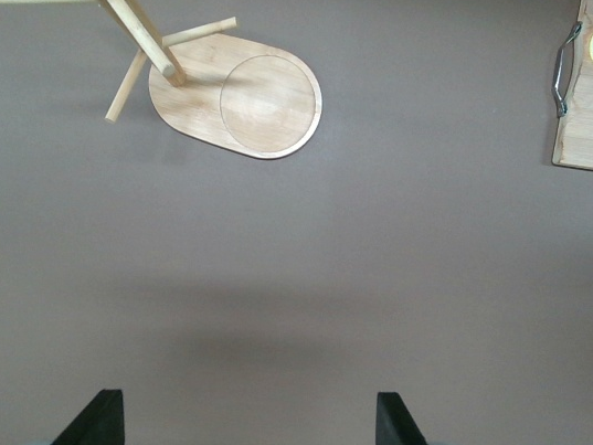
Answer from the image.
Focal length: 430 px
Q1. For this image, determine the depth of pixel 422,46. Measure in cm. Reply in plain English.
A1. Pixel 422,46 has a depth from the camera of 55.6 cm.

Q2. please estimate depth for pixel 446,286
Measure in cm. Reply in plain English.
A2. The scene depth at pixel 446,286 is 57.9 cm.

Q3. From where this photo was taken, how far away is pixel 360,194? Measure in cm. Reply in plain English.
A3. Pixel 360,194 lies at roughly 56.3 cm from the camera.

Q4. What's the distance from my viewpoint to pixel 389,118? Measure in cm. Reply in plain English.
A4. The depth of pixel 389,118 is 55.9 cm.

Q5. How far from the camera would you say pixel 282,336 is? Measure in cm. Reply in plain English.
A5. Pixel 282,336 sits 56.8 cm from the camera.

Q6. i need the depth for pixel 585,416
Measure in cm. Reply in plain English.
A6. Pixel 585,416 is at a depth of 60.6 cm.

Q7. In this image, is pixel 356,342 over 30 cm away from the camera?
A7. Yes

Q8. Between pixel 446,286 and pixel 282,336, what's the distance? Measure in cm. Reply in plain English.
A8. The distance separating pixel 446,286 and pixel 282,336 is roughly 23.1 cm.

